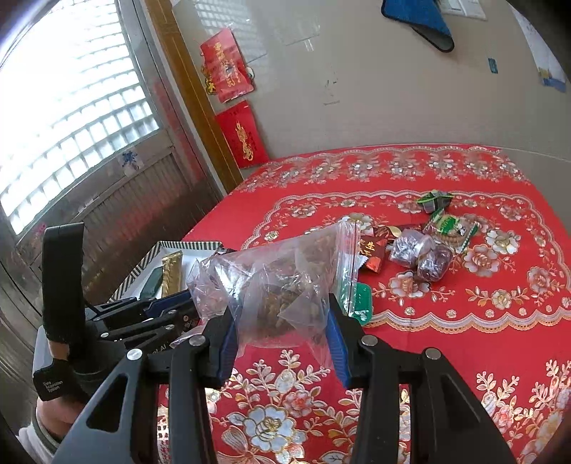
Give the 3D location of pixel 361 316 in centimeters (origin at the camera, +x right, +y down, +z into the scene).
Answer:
(7.8, 7.4, 20.0)

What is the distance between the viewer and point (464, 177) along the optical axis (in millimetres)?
329

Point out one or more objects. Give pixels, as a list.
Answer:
- round table [464,339]

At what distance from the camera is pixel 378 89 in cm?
48.1

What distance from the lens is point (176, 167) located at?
2.279ft

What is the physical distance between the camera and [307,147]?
2.330 ft

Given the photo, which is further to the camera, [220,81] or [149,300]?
[220,81]

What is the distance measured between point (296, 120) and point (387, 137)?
0.30m

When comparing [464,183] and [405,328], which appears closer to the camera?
[405,328]

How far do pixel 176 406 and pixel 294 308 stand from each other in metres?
0.07

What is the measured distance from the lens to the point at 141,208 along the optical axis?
0.59 m

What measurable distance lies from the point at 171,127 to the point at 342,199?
0.67 m

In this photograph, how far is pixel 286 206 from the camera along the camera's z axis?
0.46m

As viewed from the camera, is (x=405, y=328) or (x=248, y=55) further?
(x=248, y=55)

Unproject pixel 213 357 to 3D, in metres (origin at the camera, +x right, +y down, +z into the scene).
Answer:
(-0.026, 0.043, 0.070)

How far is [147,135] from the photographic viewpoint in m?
0.58

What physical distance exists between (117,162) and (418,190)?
0.78m

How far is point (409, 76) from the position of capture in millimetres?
408
